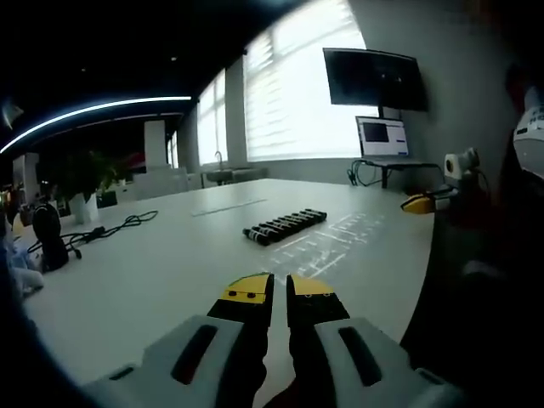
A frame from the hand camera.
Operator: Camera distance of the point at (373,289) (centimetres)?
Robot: 18.6 cm
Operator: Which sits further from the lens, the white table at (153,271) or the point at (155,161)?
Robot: The point at (155,161)
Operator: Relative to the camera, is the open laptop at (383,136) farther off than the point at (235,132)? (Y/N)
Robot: N
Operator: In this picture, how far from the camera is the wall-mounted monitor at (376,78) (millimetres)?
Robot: 823 mm
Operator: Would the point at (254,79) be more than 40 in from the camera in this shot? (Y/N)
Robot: Y
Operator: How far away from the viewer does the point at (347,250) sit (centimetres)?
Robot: 30.5 cm
